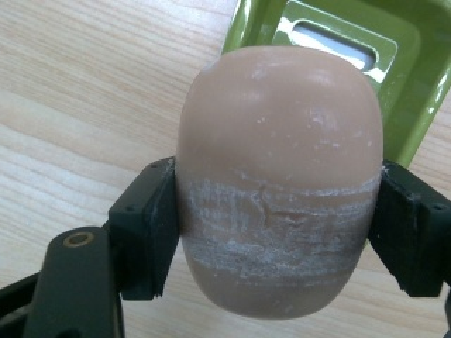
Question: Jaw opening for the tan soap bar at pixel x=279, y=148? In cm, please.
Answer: about 5.3 cm

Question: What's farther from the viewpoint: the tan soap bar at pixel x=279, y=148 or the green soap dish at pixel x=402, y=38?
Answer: the green soap dish

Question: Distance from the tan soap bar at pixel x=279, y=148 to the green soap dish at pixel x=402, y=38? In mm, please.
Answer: about 111 mm

